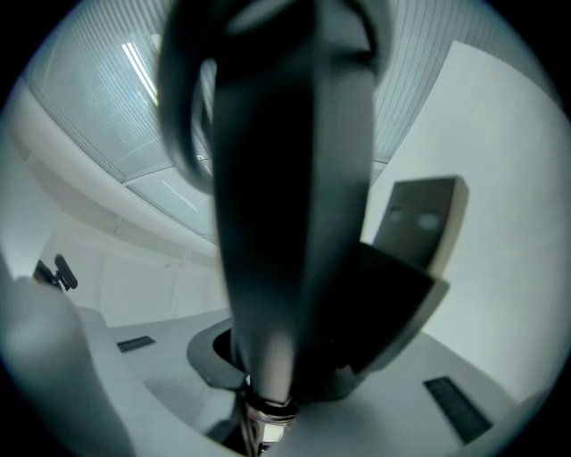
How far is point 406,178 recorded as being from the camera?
1.003 feet

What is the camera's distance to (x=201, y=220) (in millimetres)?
1220

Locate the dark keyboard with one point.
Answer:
[286, 178]

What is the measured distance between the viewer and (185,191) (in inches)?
29.78

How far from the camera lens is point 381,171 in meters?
0.421

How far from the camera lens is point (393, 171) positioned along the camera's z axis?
0.373 meters
